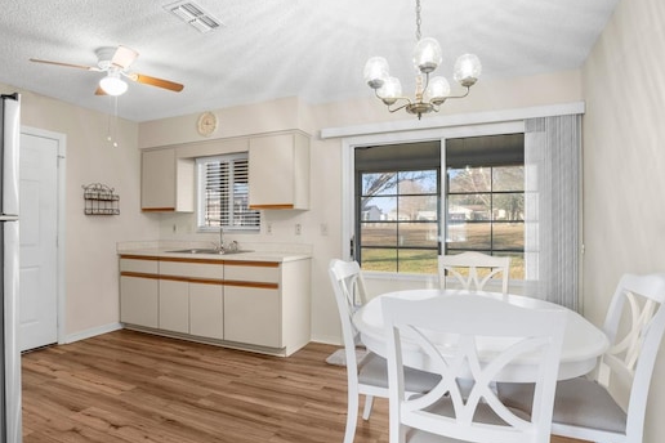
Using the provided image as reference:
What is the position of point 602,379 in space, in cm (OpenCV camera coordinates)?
(138, 82, 211)

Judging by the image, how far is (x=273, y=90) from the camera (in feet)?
12.0

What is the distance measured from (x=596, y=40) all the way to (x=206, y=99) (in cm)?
323

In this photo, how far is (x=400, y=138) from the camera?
371 cm

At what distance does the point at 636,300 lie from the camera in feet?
6.49

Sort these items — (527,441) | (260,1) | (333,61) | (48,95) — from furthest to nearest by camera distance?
(48,95)
(333,61)
(260,1)
(527,441)

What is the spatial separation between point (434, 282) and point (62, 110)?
4.00 m

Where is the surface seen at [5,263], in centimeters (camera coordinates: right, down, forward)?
(-133, 17, 150)

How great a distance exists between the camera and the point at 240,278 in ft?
12.0

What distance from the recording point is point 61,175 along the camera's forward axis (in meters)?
3.74

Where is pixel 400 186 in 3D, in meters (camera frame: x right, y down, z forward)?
(0.64, -0.34, 3.83)

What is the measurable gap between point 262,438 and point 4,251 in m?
1.57

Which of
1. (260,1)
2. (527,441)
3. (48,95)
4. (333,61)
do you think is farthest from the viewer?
(48,95)

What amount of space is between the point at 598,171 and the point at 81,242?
4.58 m

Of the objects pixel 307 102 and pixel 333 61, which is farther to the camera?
pixel 307 102

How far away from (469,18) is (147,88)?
2.76 meters

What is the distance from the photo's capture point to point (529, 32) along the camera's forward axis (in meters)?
2.66

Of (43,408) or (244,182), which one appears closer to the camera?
(43,408)

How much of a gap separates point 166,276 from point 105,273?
789 millimetres

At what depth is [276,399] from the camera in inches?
104

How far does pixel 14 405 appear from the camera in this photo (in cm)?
152

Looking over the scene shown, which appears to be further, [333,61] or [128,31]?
[333,61]

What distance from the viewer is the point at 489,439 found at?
1212mm
